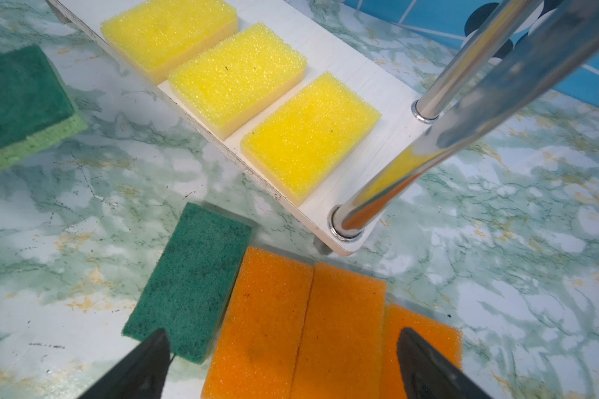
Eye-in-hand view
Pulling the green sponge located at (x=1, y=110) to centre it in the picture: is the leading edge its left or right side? right
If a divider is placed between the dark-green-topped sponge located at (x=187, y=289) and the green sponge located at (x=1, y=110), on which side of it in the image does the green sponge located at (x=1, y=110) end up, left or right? left
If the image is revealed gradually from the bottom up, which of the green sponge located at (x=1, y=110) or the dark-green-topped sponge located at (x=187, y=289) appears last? the green sponge
